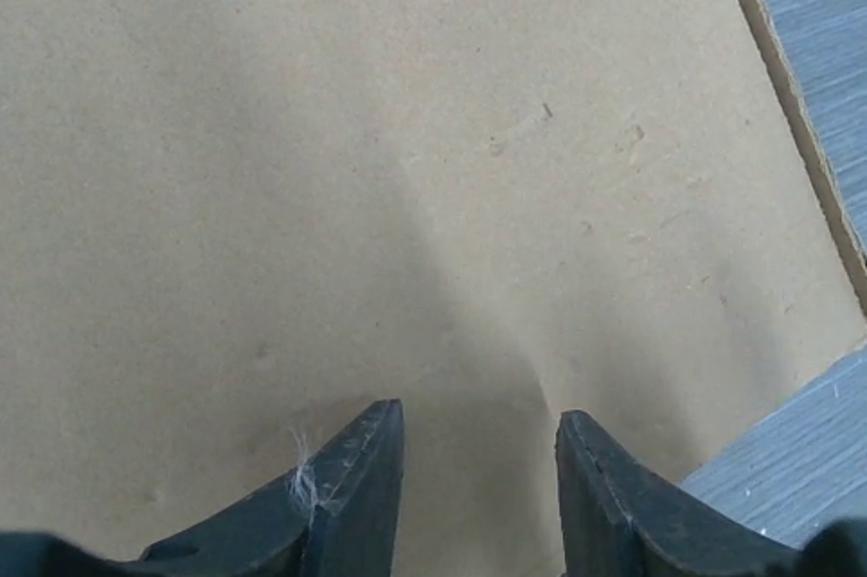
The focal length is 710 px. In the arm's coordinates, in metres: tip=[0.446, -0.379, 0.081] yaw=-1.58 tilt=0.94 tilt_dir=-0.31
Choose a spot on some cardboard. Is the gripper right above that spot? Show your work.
Cardboard: pixel (263, 166)
Spot straight below the gripper: (447, 405)
Gap right in the picture ≈ -0.040 m
Gap up in the picture ≈ 0.053 m
Picture right, in the arm's axes = (cos(yaw), sin(yaw)) = (cos(-1.58), sin(-1.58)) = (-0.009, -1.000)
Picture up, in the arm's axes = (-sin(yaw), cos(yaw)) = (1.000, -0.009)
Move = gap right × picture right + gap up × picture up = -0.040 × (-0.009, -1.000) + 0.053 × (1.000, -0.009) = (0.053, 0.040) m
Target = tip + move = (0.446, -0.379) + (0.053, 0.040) = (0.499, -0.339) m
Distance to move = √(0.053² + 0.040²) = 0.066 m
Lined up (within 0.02 m)? 0.066 ≥ 0.02, so no
